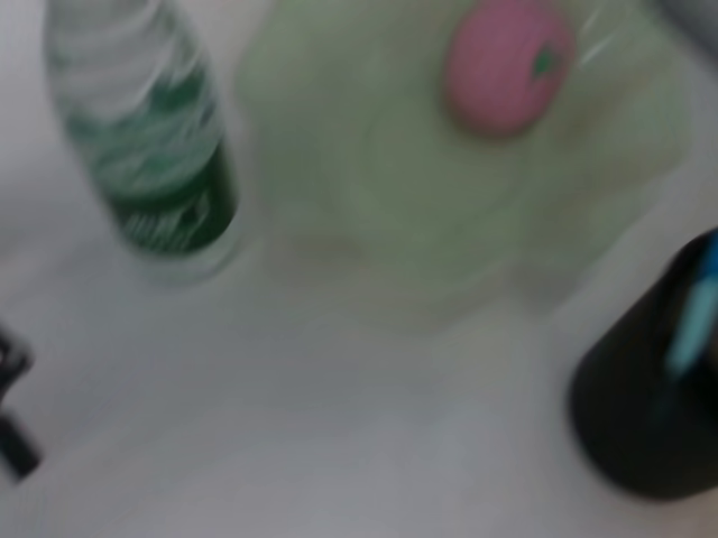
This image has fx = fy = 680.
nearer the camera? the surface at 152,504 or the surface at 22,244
The surface at 152,504.
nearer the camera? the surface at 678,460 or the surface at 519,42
The surface at 678,460.
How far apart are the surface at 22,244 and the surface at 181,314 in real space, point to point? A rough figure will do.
Roughly 9 centimetres.
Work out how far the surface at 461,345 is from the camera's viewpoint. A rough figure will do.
Roughly 34 centimetres.
